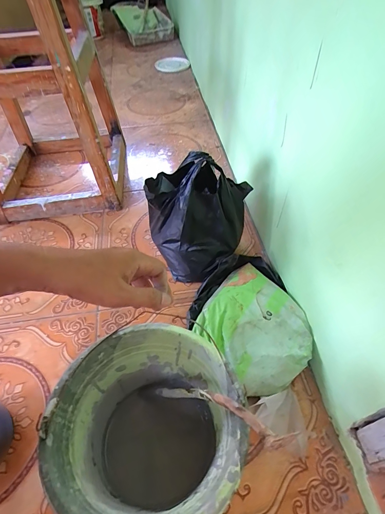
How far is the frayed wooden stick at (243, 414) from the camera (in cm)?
40.3
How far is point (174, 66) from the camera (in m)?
1.54
